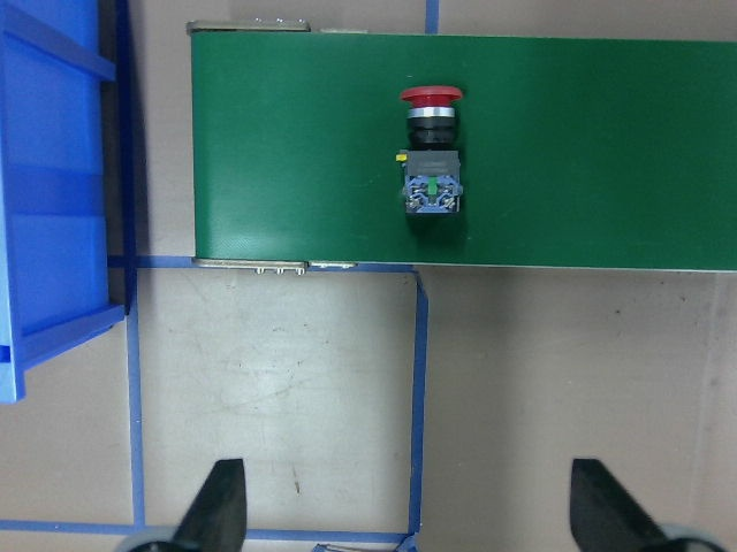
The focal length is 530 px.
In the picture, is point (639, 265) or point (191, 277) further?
point (191, 277)

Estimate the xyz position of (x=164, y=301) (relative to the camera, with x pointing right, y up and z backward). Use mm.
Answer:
(-172, -20, -444)

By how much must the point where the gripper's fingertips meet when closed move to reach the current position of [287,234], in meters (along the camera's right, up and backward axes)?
(-0.070, 0.088, -0.206)

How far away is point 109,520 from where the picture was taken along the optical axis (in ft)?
1.541

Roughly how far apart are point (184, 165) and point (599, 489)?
1.280 feet

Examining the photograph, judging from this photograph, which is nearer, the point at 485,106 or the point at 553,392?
the point at 485,106

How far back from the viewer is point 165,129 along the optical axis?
1.393 feet

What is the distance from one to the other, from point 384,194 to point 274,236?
0.080m

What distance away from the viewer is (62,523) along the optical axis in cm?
47.0

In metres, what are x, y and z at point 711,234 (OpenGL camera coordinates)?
(0.231, 0.030, -0.362)

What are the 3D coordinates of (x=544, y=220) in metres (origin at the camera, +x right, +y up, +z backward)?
(0.117, 0.039, -0.363)

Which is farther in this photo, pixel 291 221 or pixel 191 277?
pixel 191 277

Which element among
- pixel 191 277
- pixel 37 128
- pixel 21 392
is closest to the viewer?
pixel 21 392

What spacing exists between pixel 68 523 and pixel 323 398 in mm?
255

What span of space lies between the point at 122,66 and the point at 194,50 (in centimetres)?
10.5

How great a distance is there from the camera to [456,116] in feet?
1.169

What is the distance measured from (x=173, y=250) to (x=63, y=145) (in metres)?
0.110

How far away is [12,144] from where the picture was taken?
311 millimetres

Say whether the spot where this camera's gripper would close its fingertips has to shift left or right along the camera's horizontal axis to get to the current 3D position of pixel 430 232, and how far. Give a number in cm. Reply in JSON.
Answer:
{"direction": "right", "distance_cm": 2.8}

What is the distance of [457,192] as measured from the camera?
34.8cm

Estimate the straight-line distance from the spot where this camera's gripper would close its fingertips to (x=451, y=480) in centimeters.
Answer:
32.7

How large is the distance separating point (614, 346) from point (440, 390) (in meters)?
0.149

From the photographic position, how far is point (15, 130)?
0.315m

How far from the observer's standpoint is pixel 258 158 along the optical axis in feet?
1.185

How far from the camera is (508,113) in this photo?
0.356 meters

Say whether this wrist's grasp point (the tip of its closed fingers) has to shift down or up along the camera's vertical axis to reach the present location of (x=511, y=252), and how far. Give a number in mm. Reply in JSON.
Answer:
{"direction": "up", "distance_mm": 75}

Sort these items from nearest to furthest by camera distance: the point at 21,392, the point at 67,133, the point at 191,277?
the point at 21,392 < the point at 67,133 < the point at 191,277
